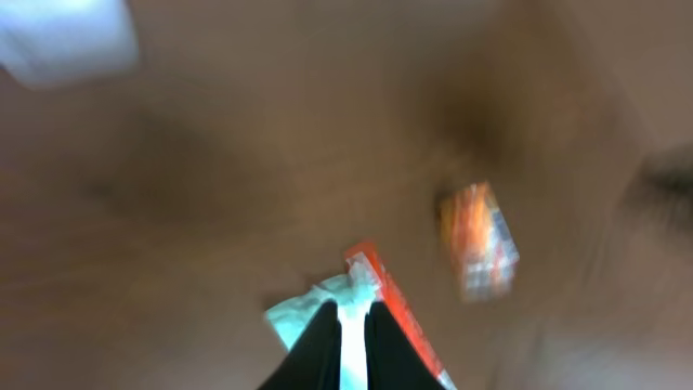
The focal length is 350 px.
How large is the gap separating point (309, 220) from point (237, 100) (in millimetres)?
116

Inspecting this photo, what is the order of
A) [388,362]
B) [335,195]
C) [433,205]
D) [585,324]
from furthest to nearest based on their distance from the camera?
[585,324] > [433,205] > [335,195] > [388,362]

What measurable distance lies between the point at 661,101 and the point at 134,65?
721mm

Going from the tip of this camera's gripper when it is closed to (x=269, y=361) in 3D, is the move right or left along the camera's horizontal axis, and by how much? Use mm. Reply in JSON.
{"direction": "left", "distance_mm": 53}

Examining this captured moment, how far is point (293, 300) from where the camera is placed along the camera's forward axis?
25.7 cm

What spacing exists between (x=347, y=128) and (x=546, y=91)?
1.134 ft

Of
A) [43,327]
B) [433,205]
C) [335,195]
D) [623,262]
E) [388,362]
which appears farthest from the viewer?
[623,262]

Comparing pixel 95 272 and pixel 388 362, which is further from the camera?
pixel 95 272

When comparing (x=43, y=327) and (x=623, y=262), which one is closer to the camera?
(x=43, y=327)

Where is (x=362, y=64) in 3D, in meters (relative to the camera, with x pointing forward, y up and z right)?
(0.365, 0.136, 0.014)

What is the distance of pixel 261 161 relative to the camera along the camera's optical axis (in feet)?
0.93

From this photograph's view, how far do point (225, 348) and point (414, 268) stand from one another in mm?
164

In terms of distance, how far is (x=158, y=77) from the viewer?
269 mm

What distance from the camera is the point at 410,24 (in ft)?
1.38

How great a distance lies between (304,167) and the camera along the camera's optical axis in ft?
0.97

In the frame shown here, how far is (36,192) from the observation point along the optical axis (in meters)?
0.21

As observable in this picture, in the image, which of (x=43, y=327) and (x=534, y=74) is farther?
(x=534, y=74)

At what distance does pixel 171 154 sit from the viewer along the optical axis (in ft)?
0.83

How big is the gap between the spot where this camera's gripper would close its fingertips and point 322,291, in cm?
17.9

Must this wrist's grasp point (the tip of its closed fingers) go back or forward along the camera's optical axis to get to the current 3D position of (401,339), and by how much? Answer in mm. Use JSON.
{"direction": "back", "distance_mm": 25}

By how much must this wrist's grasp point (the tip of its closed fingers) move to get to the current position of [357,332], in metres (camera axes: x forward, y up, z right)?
(0.169, -0.069, 0.008)

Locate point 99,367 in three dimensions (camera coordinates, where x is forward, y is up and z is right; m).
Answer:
(0.199, -0.098, -0.143)

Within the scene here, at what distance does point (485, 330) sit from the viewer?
32.1 centimetres

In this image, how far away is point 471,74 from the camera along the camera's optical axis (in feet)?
1.45

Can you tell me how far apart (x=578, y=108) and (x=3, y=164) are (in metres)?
0.65

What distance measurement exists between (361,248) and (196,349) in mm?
140

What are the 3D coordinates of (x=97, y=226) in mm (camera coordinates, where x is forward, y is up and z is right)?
(220, -20, -159)
